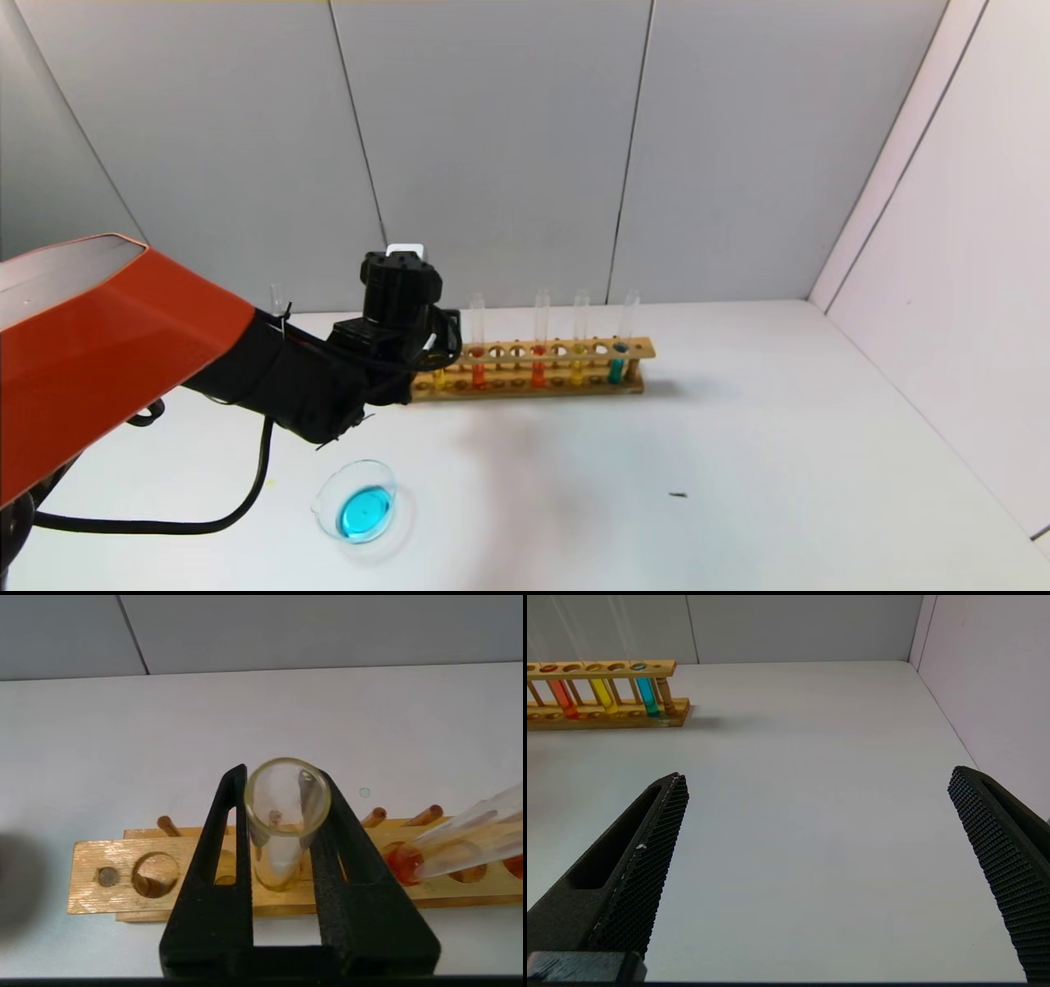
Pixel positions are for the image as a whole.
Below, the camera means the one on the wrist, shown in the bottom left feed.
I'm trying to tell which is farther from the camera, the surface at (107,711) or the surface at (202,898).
The surface at (107,711) is the farther one.

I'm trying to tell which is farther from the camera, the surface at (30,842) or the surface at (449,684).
The surface at (449,684) is the farther one.

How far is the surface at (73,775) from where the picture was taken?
It's about 28.4 cm away.

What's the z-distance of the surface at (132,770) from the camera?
Roughly 28.7 cm.

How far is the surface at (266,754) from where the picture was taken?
Roughly 29.5 cm from the viewpoint.

